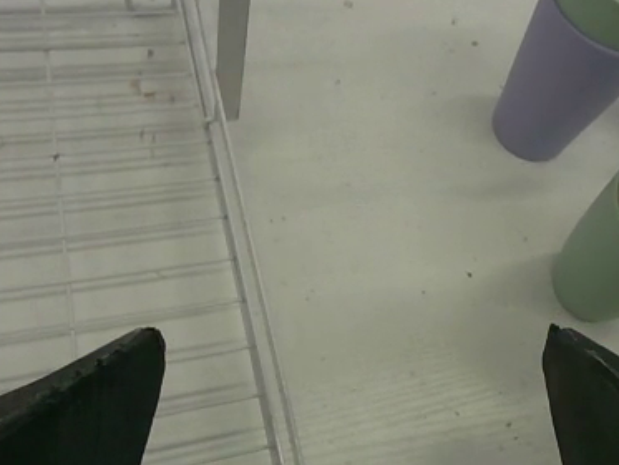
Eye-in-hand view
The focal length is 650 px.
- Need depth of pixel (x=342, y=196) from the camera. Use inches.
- 17.3 in
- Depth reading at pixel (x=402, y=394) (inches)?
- 14.8 in
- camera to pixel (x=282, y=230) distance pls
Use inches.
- 16.6 in
